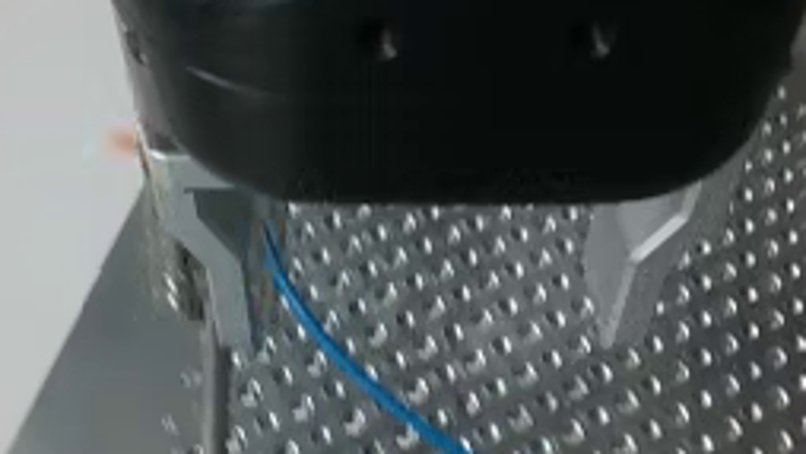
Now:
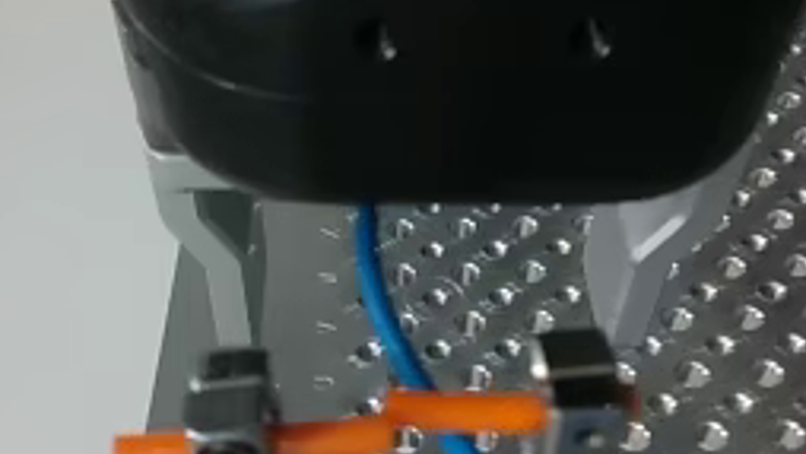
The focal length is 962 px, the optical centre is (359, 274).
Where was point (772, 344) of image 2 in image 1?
[550, 277]
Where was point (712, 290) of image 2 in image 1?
[528, 235]
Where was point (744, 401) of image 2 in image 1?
[515, 306]
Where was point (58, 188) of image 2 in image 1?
[111, 41]
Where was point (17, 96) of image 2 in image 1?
out of view
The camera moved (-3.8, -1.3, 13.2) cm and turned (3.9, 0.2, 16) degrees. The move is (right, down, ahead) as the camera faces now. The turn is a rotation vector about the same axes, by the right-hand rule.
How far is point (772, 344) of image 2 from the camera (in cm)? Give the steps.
Same point in image 1: (550, 277)
Lens distortion: small
Without the rotation = (550, 277) rotated by (-3.9, -0.2, -16) degrees = (549, 289)
Shift in x = 549 - 772 = -223 px
Pixels from centre = 549 - 359 = 190 px
Depth = (focal length * move right - pixels from centre * move ahead) / shift = (962 * (-3.8) - 190 * 13.2) / (-223) = (-3655.6 - 2508) / (-223) = -6163.6 / (-223) = 27.6 cm
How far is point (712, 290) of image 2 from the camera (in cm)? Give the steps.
Same point in image 1: (528, 235)
Lens distortion: small
Without the rotation = (528, 235) rotated by (-3.9, -0.2, -16) degrees = (516, 255)
Shift in x = 516 - 712 = -196 px
Pixels from centre = 516 - 359 = 157 px
Depth = (focal length * move right - pixels from centre * move ahead) / shift = (962 * (-3.8) - 157 * 13.2) / (-196) = (-3655.6 - 2072.4) / (-196) = -5728 / (-196) = 29.2 cm
